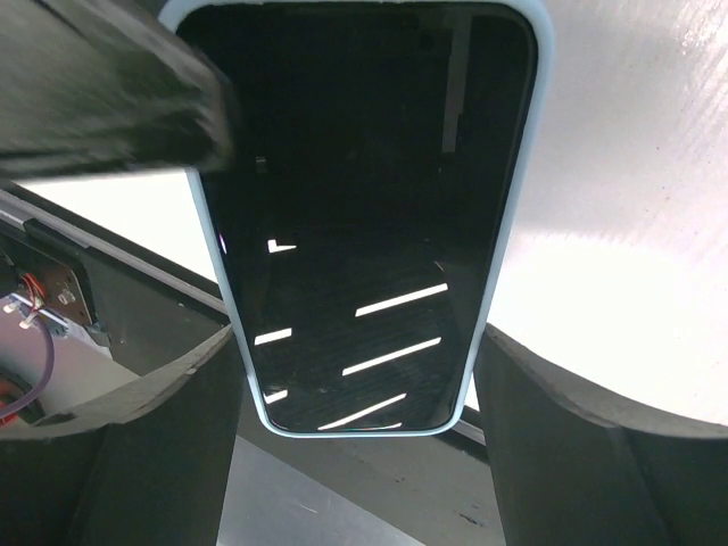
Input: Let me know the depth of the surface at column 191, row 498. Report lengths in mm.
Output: 100 mm
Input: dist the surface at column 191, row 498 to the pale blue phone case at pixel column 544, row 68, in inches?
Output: 4.6 in
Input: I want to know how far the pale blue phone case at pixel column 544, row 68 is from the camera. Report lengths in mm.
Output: 84 mm
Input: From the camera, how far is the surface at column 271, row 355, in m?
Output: 0.136 m
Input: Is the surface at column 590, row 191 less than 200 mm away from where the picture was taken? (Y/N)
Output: Y
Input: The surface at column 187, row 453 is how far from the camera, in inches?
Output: 3.8 in
